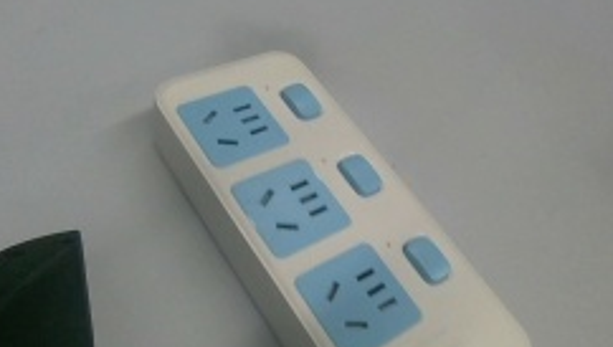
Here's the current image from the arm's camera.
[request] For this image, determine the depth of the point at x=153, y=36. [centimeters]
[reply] 27.9 cm.
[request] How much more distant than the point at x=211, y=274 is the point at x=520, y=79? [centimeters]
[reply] 12.4 cm.
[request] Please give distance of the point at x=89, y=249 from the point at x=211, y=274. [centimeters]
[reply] 4.6 cm.
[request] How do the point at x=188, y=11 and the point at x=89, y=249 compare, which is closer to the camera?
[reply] The point at x=89, y=249.
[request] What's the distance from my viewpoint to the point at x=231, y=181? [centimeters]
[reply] 20.1 cm.
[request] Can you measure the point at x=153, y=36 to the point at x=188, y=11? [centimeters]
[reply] 2.9 cm.
